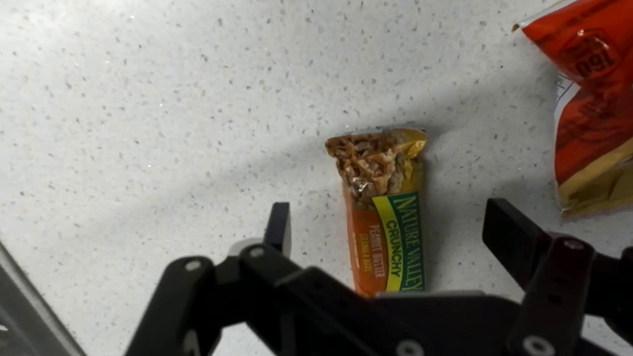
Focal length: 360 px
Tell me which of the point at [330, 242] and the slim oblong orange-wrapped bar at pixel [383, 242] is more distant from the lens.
The point at [330, 242]
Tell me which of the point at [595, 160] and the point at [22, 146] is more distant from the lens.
The point at [22, 146]
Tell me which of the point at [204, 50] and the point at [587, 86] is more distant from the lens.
The point at [204, 50]
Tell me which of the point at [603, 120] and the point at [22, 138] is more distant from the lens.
The point at [22, 138]
